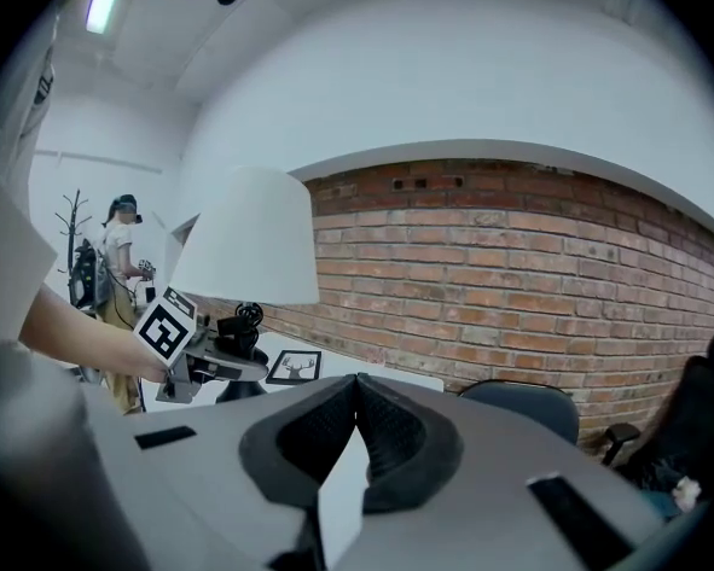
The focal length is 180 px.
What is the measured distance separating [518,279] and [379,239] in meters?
0.448

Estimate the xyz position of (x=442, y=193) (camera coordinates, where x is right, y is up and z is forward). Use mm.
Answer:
(265, 285, 500)

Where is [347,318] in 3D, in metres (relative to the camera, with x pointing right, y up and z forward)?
(-0.036, -0.122, 0.673)

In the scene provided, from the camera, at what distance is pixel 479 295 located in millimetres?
476

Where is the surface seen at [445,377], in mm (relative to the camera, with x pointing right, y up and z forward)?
(286, -300, 526)

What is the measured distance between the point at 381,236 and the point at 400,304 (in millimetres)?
238

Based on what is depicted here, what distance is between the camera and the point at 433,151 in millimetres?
421

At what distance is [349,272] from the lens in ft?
2.161

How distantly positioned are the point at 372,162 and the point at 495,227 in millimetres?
429

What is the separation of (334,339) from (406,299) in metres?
0.329

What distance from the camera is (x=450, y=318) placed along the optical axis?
1.693 feet

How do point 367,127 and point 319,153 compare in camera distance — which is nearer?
point 367,127

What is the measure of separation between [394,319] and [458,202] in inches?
16.68

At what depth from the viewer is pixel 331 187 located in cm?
67.1

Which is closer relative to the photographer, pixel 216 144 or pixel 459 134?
pixel 459 134

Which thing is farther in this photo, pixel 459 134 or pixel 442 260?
pixel 442 260

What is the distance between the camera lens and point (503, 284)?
44.2 cm

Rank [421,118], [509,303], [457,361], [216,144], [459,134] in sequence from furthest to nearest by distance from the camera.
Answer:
[216,144], [457,361], [509,303], [421,118], [459,134]

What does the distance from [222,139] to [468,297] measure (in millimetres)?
1554

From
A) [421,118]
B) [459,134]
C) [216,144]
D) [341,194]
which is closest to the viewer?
[459,134]

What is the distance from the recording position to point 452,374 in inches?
20.28

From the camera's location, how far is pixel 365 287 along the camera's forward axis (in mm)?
634

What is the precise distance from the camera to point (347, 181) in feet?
2.095
